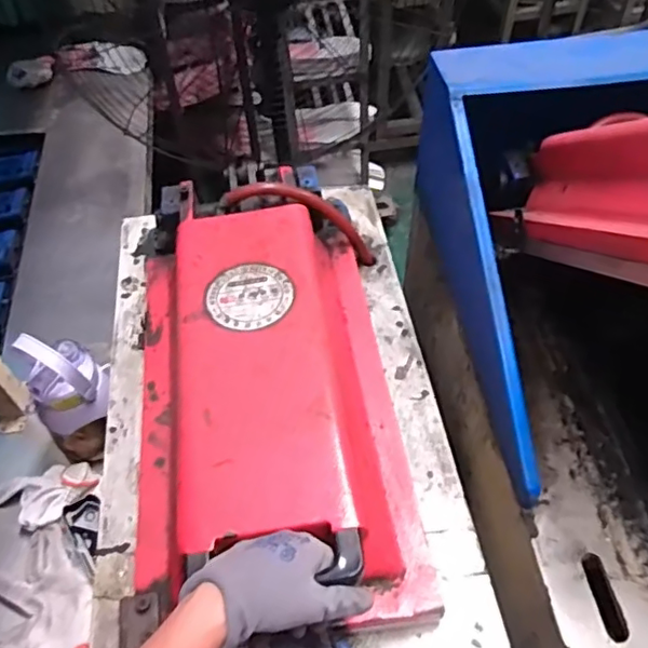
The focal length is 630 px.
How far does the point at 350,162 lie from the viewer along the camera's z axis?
195.8 centimetres

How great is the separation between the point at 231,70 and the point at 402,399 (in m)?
1.160

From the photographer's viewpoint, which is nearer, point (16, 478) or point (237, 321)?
point (237, 321)

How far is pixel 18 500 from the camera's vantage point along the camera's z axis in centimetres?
83.8

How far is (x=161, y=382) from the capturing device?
737mm

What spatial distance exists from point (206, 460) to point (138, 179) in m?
0.842

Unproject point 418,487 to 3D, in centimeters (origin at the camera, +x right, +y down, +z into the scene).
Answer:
(10.2, 17.8, 69.2)

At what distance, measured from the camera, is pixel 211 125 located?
1657mm

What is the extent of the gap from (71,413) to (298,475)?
0.382m

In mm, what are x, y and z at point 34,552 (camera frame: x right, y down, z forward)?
(-375, 295, 795)

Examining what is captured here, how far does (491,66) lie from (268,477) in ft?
1.912

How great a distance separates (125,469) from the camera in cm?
71.4

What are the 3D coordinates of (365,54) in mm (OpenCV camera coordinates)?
(106, -703, 1645)

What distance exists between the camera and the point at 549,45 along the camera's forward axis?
84.3 cm

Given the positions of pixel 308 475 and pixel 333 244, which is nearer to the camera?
pixel 308 475

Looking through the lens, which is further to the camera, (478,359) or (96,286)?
(96,286)

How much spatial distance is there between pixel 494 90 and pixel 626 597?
22.76 inches

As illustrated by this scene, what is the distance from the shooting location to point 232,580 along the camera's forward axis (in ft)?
1.500

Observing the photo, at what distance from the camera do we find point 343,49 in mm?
1901

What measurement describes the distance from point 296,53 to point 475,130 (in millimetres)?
1229

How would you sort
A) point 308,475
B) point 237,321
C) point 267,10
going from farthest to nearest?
point 267,10, point 237,321, point 308,475

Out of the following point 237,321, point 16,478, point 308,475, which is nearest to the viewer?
point 308,475

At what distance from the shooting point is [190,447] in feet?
1.883
